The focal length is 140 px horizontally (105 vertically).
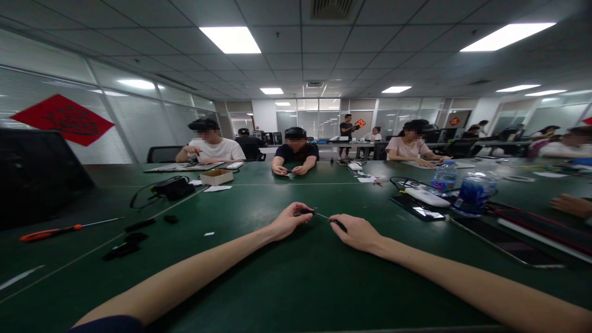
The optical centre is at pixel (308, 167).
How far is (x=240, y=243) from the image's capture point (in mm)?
291

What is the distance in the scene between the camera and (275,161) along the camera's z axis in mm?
1095

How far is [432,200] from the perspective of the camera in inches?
20.48

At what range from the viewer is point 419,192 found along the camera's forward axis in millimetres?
575

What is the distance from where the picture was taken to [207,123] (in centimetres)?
132.4

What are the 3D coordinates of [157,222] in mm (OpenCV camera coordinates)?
(-465, 227, 444)

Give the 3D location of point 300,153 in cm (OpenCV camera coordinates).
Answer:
(-5.8, -15.8, 127.1)

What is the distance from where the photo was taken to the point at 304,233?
380mm

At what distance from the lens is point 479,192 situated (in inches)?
16.88

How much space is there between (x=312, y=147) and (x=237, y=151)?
809 mm

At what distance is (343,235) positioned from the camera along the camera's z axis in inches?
13.12

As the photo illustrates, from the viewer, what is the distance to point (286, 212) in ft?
1.270

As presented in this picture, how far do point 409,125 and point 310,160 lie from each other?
111.5 centimetres

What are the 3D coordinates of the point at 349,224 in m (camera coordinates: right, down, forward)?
(0.099, 0.178, 0.336)

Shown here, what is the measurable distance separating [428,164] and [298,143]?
3.460 feet
